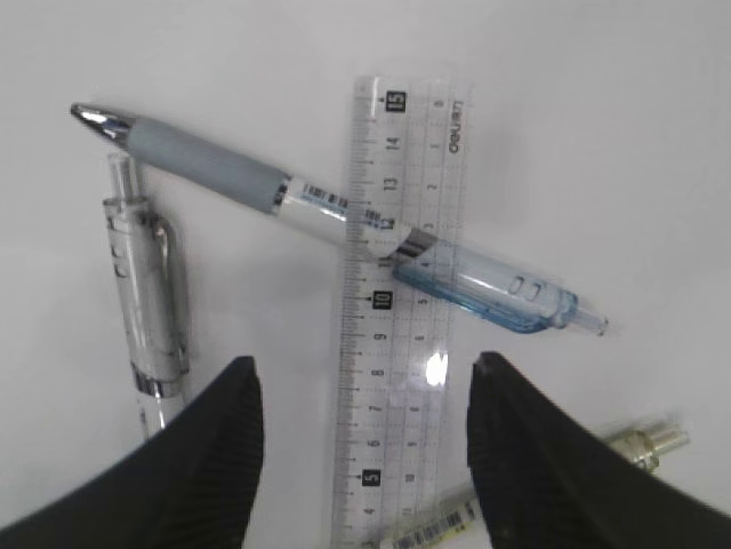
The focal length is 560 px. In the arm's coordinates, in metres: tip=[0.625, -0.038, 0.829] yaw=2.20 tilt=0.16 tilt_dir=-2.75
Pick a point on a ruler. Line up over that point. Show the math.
Ruler: pixel (401, 309)
Where the gripper would land: (355, 309)
Offset right in the picture: about 0.012 m
Offset up in the picture: about 0.000 m
Picture right, in the arm's axes = (cos(yaw), sin(yaw)) = (cos(2.20), sin(2.20)) = (-0.589, 0.808)
Picture up, in the arm's axes = (-sin(yaw), cos(yaw)) = (-0.808, -0.589)
Move = offset right * picture right + offset up * picture up = 0.012 * (-0.589, 0.808) + 0.000 * (-0.808, -0.589) = (-0.007, 0.010) m
New position = tip + move = (0.625, -0.038) + (-0.007, 0.010) = (0.618, -0.028) m
Length of the move = sqrt((-0.007)^2 + 0.010^2) = 0.012 m
Lined up before the move (within 0.02 m)? 0.012 < 0.02, so yes
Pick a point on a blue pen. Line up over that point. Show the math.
Blue pen: pixel (343, 216)
Where the gripper would land: (355, 309)
Offset right in the picture: about -0.003 m
Offset up in the picture: about 0.026 m
Picture right, in the arm's axes = (cos(yaw), sin(yaw)) = (cos(2.20), sin(2.20)) = (-0.589, 0.808)
Picture up, in the arm's axes = (-sin(yaw), cos(yaw)) = (-0.808, -0.589)
Move = offset right * picture right + offset up * picture up = -0.003 * (-0.589, 0.808) + 0.026 * (-0.808, -0.589) = (-0.019, -0.018) m
New position = tip + move = (0.625, -0.038) + (-0.019, -0.018) = (0.606, -0.056) m
Length of the move = sqrt((-0.019)^2 + (-0.018)^2) = 0.026 m
Lined up before the move (within 0.02 m)? 0.026 >= 0.02, so no
